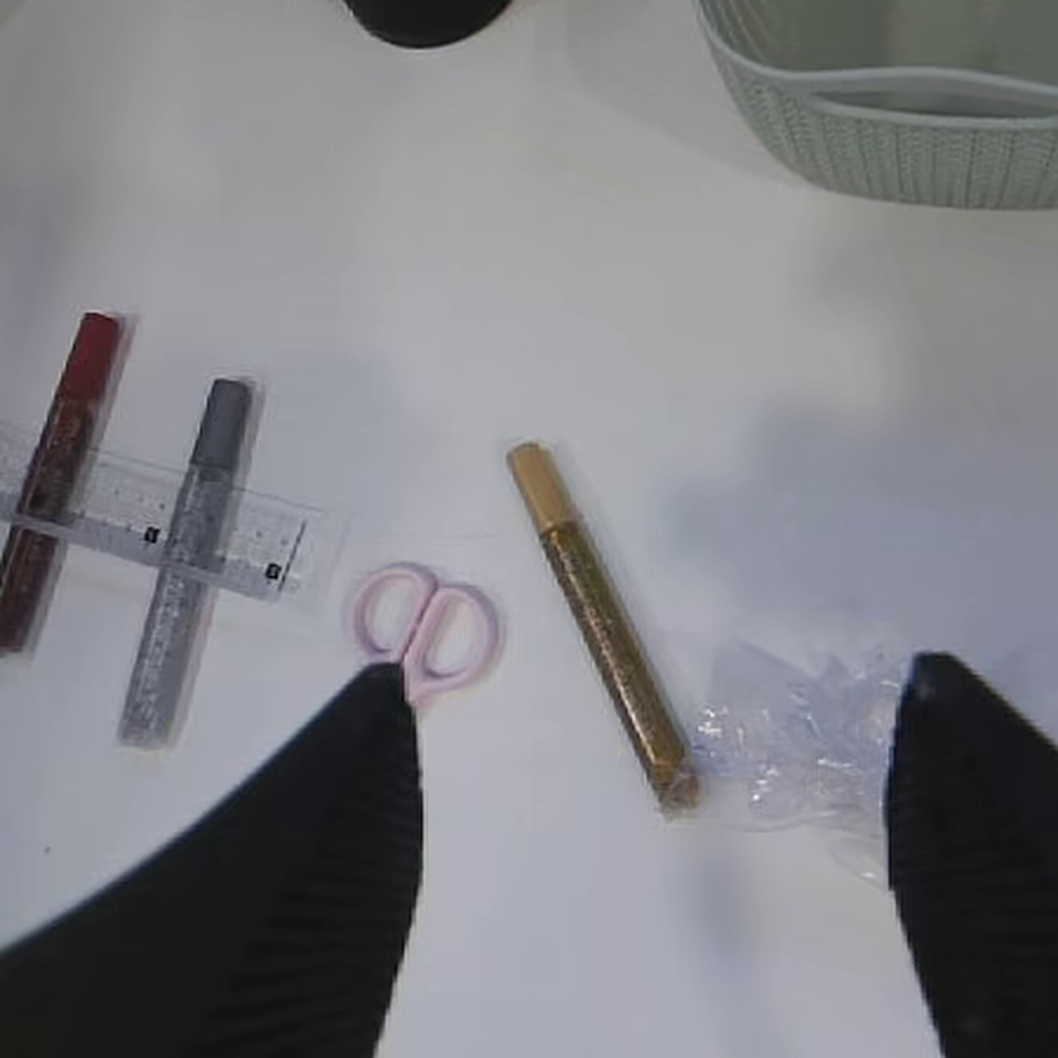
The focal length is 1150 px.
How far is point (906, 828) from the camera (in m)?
0.112
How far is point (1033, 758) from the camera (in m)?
0.095
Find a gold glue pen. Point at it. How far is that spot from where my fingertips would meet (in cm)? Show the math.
Where the fingertips would meet: pixel (647, 691), depth ≈ 12.1 cm
Gold glue pen: pixel (598, 626), depth ≈ 36.5 cm
Forward = object depth − fingertip depth = 36.5 − 12.1 = 24.4 cm
Right of the fingertips ≈ -1.8 cm
Down from the fingertips ≈ 3.1 cm
Distance = √(forward² + right² + down²) = √(24.4² + (-1.8)² + 3.1²) = 24.7 cm
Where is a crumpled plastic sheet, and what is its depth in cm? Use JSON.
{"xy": [805, 741], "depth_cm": 35.4}
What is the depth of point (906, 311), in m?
0.385
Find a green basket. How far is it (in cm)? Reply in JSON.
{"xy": [974, 36], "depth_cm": 40.2}
